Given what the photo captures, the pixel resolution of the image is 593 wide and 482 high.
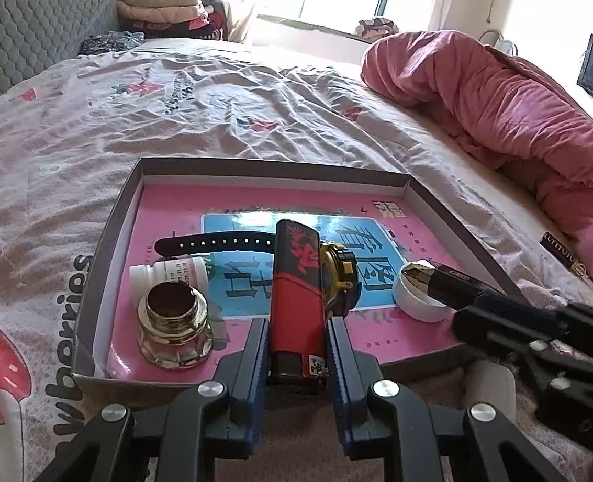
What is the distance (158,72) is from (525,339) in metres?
0.789

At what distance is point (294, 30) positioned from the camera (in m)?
2.453

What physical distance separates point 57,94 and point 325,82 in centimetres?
62.5

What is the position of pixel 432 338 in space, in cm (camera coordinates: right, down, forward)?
(9.6, 6.9, 20.5)

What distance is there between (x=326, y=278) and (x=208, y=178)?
0.171 meters

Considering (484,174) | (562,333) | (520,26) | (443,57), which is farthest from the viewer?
(520,26)

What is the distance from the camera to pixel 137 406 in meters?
0.124

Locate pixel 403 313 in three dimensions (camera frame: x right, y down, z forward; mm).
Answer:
(77, 52, 220)

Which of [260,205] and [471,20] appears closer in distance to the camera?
[260,205]

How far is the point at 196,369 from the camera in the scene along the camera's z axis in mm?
157

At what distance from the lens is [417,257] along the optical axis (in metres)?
0.281

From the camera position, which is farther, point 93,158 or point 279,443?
point 93,158

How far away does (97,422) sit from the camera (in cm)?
6.0

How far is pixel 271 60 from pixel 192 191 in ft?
3.164

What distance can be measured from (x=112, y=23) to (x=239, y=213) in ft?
5.509

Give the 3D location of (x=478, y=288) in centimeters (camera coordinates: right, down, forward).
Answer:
(12.0, 3.1, 18.7)

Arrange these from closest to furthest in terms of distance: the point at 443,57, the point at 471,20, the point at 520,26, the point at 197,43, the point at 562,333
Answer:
1. the point at 562,333
2. the point at 443,57
3. the point at 197,43
4. the point at 520,26
5. the point at 471,20

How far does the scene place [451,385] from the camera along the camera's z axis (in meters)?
0.184

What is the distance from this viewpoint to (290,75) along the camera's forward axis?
2.679ft

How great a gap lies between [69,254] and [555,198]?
76.7cm

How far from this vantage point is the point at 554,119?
17.92 inches

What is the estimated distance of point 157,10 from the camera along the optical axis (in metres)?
1.298

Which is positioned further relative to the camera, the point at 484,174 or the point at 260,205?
the point at 484,174
